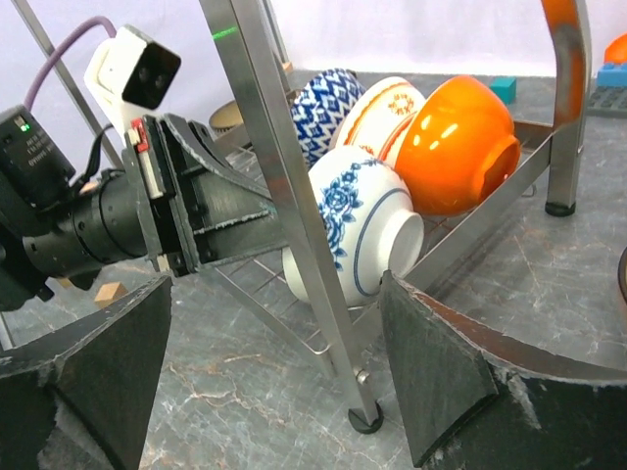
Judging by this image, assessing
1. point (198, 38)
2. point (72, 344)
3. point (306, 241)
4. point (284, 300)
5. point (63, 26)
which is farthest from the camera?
point (198, 38)

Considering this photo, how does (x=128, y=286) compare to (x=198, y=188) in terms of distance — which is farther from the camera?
(x=128, y=286)

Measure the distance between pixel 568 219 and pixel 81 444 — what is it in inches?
16.29

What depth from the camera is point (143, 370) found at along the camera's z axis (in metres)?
0.11

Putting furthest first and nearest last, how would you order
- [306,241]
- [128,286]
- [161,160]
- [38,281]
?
[128,286], [38,281], [161,160], [306,241]

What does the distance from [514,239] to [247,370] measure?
25.9 cm

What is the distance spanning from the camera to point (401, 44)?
2.443 feet

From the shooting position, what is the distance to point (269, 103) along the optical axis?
167 millimetres

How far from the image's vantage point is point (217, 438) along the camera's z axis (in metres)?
0.31

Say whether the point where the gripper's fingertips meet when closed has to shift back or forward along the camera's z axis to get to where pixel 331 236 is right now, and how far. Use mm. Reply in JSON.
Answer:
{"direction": "forward", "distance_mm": 107}

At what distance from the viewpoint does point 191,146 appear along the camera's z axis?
254mm

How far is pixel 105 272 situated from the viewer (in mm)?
525

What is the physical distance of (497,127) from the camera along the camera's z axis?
0.32 metres

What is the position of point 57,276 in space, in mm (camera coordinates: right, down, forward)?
(-188, 31, 295)

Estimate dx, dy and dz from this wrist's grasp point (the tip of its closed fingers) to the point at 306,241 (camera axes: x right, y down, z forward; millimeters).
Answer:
(10, -14, 53)

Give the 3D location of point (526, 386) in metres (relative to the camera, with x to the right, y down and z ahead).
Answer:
(0.031, 0.022, 0.064)

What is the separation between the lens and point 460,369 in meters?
0.09

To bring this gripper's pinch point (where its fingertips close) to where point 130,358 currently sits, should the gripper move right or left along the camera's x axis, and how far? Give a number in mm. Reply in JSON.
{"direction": "left", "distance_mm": 32}

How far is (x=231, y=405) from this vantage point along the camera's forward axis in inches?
13.03

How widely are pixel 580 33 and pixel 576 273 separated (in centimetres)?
17.3

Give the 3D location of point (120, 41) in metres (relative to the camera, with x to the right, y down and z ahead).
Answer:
(-0.119, -0.119, 0.251)

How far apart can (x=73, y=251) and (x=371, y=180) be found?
20.3 centimetres

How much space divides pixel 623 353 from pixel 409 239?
0.520ft

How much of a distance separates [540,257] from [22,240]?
1.317ft

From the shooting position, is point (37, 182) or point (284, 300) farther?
point (284, 300)

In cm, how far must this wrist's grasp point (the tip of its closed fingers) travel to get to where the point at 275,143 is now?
6.1

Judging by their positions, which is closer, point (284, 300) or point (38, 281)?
point (38, 281)
